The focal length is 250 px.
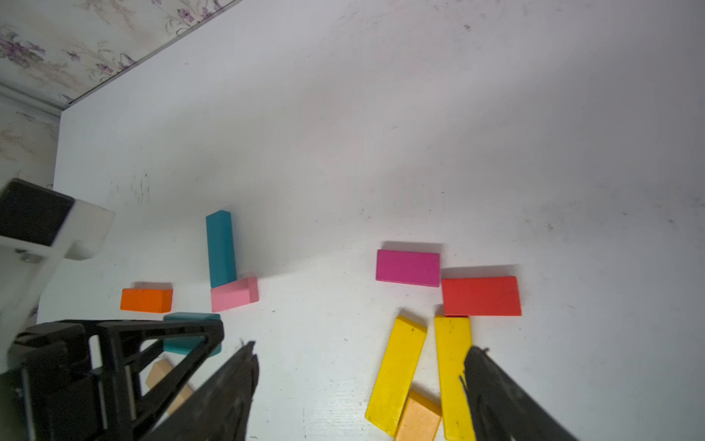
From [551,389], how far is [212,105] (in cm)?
50.8

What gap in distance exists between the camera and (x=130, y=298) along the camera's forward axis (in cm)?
35.5

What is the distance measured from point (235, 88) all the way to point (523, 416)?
1.447ft

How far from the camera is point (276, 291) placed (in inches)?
11.40

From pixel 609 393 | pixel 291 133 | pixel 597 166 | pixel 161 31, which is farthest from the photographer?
pixel 161 31

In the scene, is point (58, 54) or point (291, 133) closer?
point (291, 133)

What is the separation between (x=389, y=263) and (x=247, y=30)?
399mm

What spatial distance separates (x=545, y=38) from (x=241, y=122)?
36.9cm

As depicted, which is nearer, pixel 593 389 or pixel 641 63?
pixel 593 389

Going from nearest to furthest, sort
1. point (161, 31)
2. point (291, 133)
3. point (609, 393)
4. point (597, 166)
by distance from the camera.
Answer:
point (609, 393)
point (597, 166)
point (291, 133)
point (161, 31)

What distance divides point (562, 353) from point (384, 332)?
14.5cm

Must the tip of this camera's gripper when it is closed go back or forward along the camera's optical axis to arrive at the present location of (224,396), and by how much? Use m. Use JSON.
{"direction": "back", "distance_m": 0.018}

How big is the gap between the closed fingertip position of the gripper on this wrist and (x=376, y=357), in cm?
16.8

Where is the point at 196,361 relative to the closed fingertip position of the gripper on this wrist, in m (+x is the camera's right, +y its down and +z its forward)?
(-0.110, 0.038, 0.072)

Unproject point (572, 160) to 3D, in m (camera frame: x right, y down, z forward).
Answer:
(0.195, -0.049, 0.218)

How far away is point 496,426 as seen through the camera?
0.253ft

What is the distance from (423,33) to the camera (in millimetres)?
285

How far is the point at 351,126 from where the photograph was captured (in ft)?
0.96

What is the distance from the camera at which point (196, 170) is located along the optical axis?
0.37 m

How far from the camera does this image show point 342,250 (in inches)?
10.68

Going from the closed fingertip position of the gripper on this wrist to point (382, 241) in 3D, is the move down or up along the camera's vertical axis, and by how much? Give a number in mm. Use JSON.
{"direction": "up", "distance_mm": 30}

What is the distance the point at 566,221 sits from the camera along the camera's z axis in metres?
0.21

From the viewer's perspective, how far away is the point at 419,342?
8.72 inches

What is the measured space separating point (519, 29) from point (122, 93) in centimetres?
64.6

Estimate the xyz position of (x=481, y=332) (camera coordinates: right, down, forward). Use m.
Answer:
(0.116, 0.093, 0.221)

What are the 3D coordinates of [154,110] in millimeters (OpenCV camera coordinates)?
(-341, -177, 426)

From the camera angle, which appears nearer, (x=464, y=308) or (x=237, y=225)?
(x=464, y=308)
